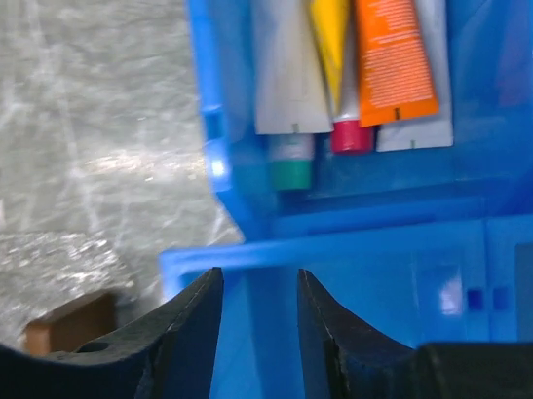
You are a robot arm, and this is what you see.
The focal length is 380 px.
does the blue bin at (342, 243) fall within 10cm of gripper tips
yes
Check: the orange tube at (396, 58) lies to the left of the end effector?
no
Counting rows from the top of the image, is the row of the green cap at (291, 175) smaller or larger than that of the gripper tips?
smaller
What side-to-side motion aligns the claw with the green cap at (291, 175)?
right by 1.8cm
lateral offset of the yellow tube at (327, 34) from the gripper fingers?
right by 3.7cm
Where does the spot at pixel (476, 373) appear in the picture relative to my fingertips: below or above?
below
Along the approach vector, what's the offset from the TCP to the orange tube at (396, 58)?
14.0cm
